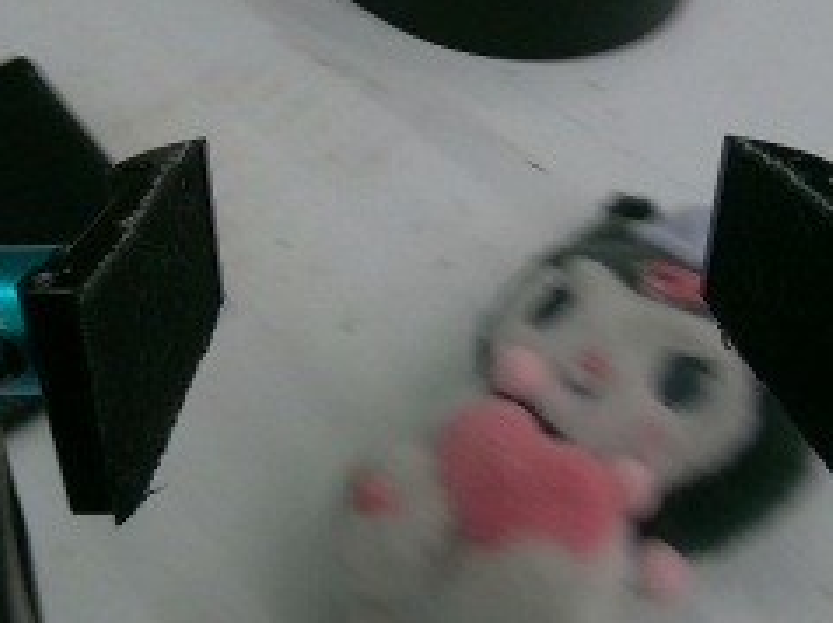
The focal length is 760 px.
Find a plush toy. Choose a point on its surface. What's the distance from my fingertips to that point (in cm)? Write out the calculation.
Where the fingertips would meet: pixel (461, 274), depth ~ 11.2 cm
Plush toy: pixel (607, 355), depth ~ 13.8 cm
Ahead = object depth - fingertip depth = 13.8 - 11.2 = 2.6 cm
Right of the fingertips ~ 2.8 cm
Down from the fingertips ~ 1.6 cm
Straight-line distance = sqrt(ahead**2 + right**2 + down**2) = sqrt(2.6**2 + 2.8**2 + 1.6**2) = 4.1 cm
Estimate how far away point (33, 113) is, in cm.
23.3
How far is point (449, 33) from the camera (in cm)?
26.7
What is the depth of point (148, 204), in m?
0.087
